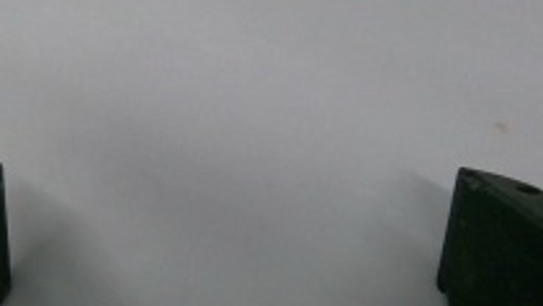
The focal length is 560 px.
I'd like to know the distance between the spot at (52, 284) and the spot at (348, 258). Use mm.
roughly 55 mm
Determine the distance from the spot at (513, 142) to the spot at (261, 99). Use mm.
53 mm or so.
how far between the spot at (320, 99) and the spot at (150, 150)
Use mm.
~39 mm
